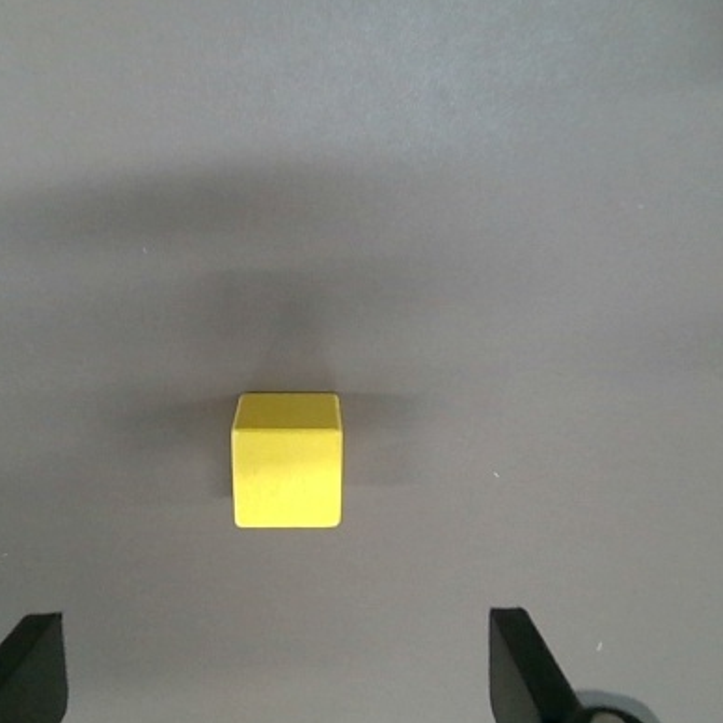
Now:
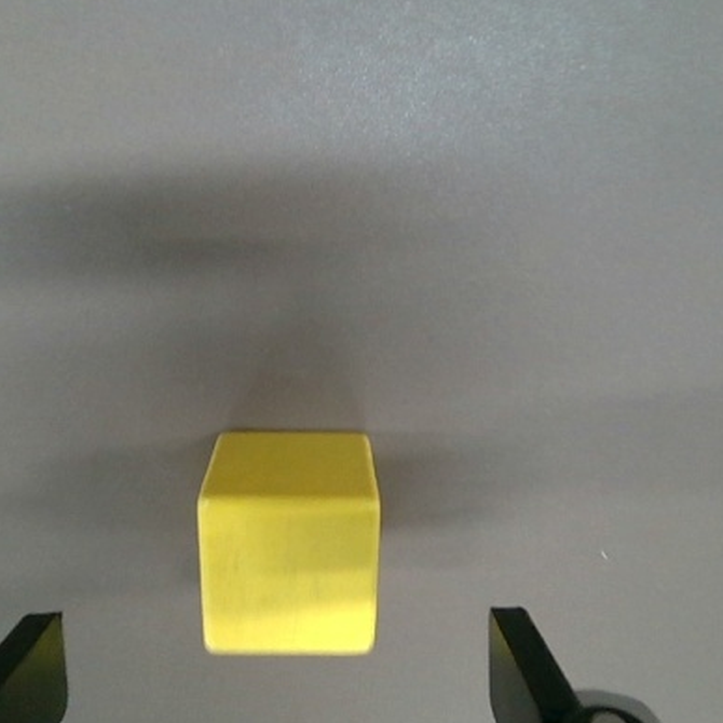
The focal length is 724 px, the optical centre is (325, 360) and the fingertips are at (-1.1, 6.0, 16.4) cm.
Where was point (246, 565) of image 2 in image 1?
[262, 471]
